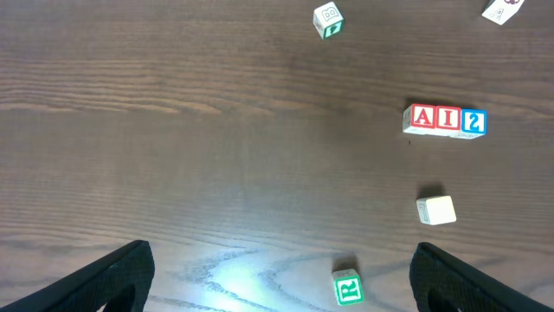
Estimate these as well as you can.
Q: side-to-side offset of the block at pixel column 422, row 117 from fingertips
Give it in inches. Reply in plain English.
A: That's 7.0 inches right.
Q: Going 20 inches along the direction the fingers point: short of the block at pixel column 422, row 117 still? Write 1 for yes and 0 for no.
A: 0
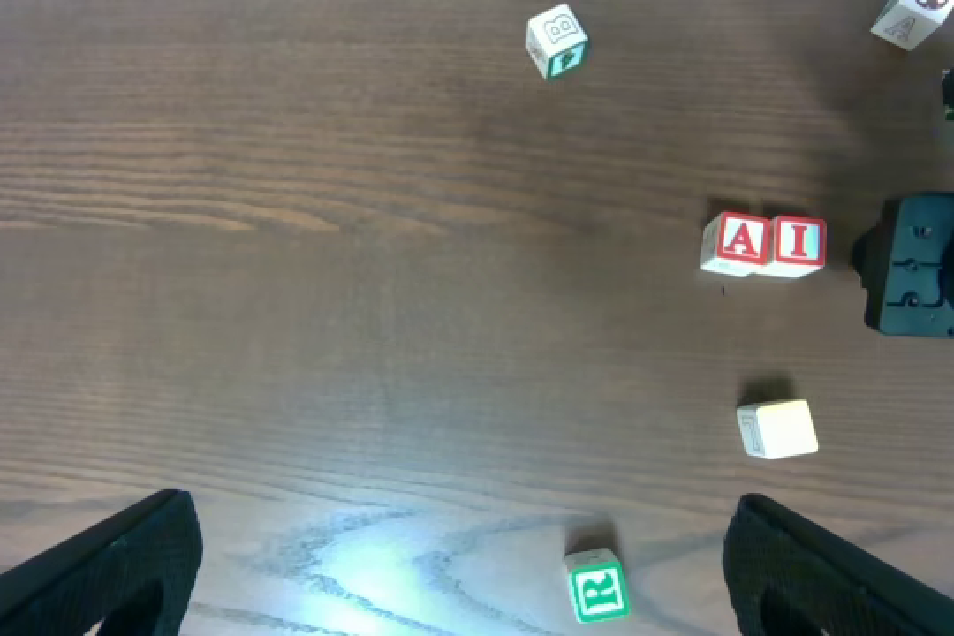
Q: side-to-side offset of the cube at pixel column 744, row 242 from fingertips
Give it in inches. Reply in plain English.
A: That's 6.8 inches right.
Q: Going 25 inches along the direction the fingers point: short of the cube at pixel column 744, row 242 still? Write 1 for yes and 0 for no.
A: 0
